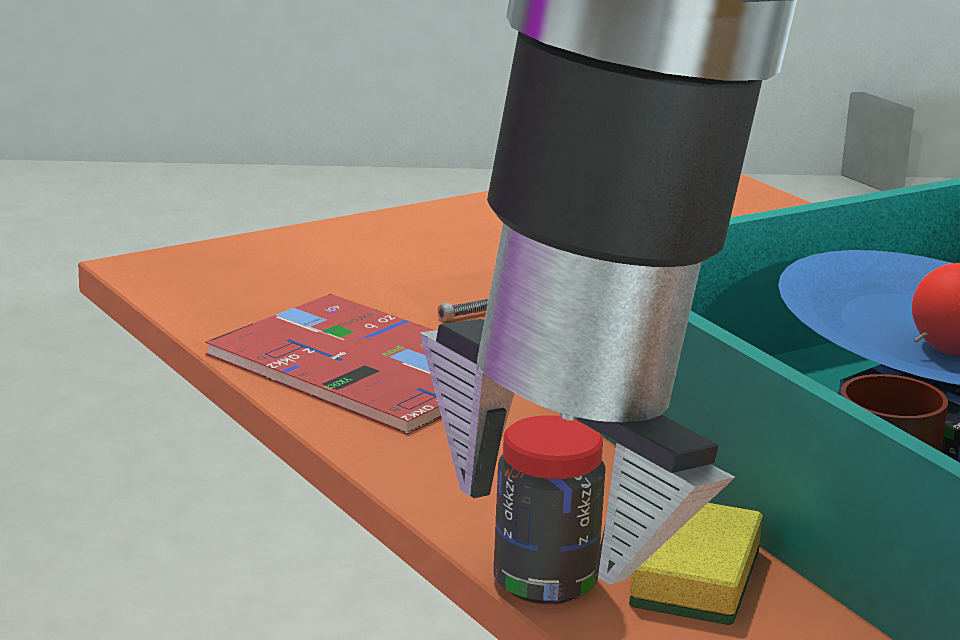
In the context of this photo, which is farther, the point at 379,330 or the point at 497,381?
the point at 379,330

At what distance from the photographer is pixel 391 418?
131.1 centimetres

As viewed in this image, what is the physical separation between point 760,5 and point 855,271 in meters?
0.946

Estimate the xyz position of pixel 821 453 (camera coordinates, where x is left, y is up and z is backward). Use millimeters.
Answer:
(-204, -80, -1102)

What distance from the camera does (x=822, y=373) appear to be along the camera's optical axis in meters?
1.421

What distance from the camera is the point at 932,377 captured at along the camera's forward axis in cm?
121.2

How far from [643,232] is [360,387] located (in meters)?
0.888

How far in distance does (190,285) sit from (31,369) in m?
1.825

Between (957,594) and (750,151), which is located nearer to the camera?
(957,594)

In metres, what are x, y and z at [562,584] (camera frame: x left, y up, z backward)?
(-0.048, -0.155, -1.085)

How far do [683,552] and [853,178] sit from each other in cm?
351.4

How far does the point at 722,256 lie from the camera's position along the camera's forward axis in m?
1.387

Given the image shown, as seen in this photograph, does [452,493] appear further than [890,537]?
Yes

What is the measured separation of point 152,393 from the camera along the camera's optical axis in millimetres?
3213

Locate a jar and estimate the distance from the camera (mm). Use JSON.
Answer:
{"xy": [549, 509], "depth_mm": 1065}

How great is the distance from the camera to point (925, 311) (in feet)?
4.136

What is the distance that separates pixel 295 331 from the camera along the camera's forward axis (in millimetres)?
1441

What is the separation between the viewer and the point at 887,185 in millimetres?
4401

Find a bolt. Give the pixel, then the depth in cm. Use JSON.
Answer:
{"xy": [460, 309], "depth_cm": 149.9}
